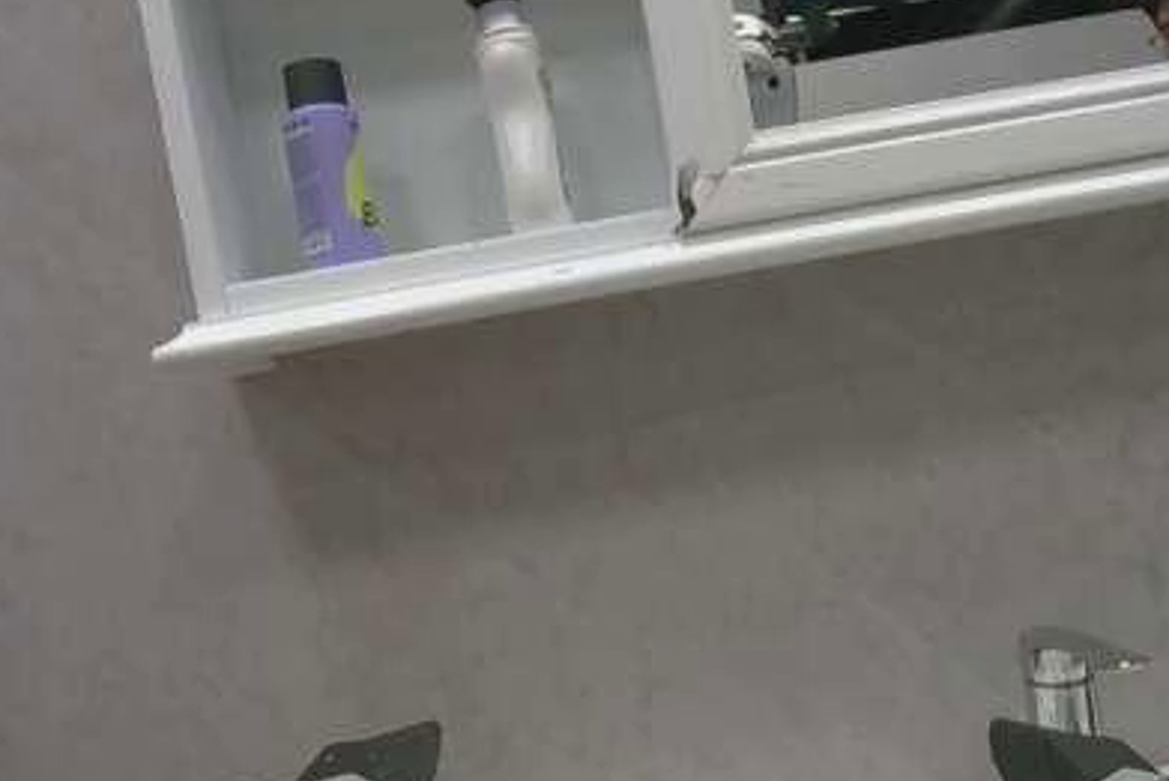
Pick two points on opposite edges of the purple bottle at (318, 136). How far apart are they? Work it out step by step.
Actual size ≈ 11.7 cm
Endpoints: (301, 60), (347, 261)
Apparent size = √((347 - 301)² + (261 - 60)²) = 206 px
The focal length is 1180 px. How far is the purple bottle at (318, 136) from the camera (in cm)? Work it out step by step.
Distance from the camera = focal length × actual size / apparent size = 1180 × 11.7 / 206 = 67.0 cm
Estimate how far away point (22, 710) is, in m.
0.762
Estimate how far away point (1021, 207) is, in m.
0.647
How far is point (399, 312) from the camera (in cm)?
63.3
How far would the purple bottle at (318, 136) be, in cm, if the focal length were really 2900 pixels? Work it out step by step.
Distance from the camera = focal length × actual size / apparent size = 2900 × 11.7 / 206 = 164.7 cm
